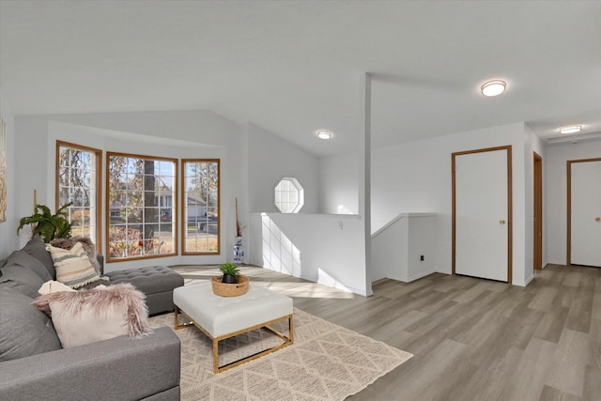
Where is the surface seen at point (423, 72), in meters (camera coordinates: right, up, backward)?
(1.38, 1.44, -3.35)

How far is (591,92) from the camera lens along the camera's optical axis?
11.3 ft

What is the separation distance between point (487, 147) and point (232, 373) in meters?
4.59

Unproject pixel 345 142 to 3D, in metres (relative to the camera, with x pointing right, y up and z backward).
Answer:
(0.88, 1.15, -5.86)

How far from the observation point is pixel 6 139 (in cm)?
301

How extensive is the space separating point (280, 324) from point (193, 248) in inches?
129

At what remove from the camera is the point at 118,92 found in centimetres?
347

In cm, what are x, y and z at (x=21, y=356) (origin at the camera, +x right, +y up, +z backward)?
(-117, -65, -124)

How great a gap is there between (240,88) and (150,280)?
2.69 m

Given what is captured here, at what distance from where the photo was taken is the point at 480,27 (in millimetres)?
2547

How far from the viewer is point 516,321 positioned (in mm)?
2943

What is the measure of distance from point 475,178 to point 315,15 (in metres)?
3.60

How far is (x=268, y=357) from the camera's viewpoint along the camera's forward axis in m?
2.28

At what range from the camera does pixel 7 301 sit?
1343mm

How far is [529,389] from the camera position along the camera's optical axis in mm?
1888

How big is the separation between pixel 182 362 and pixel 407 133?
4.62m

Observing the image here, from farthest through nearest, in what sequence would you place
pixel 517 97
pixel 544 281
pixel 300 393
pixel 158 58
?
pixel 544 281 → pixel 517 97 → pixel 158 58 → pixel 300 393

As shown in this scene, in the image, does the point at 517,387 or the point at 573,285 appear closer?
the point at 517,387

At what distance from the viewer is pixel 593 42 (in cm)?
263

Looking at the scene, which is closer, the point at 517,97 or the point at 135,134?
the point at 517,97

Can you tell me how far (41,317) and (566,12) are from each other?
4.02 m

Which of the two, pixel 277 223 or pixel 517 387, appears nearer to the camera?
pixel 517 387

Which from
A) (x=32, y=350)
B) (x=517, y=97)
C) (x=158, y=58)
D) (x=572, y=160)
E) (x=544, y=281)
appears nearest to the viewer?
(x=32, y=350)
